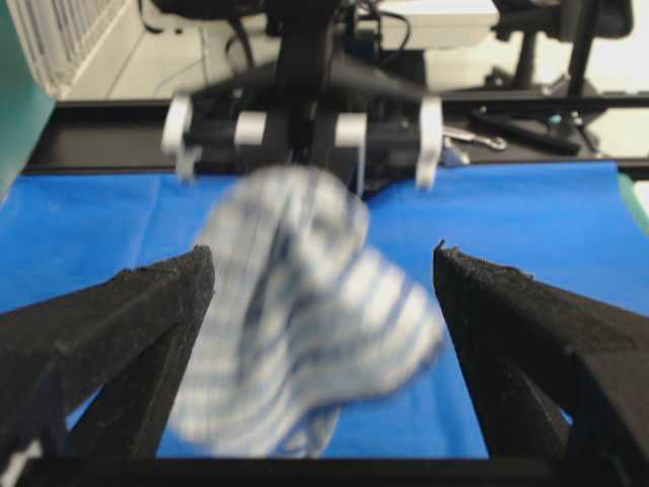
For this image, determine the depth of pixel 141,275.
13.4 cm.
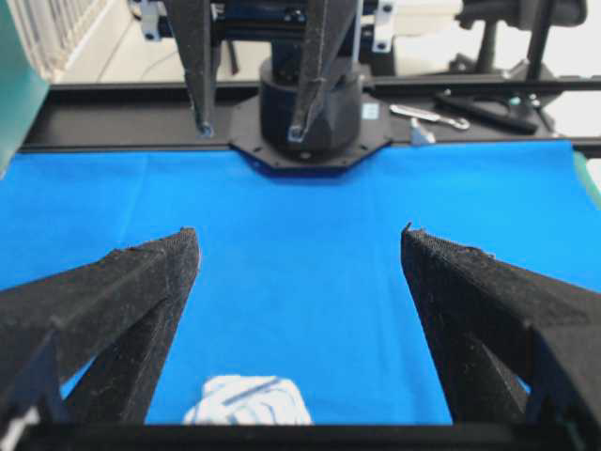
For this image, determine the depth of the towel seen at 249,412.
39.6 cm.
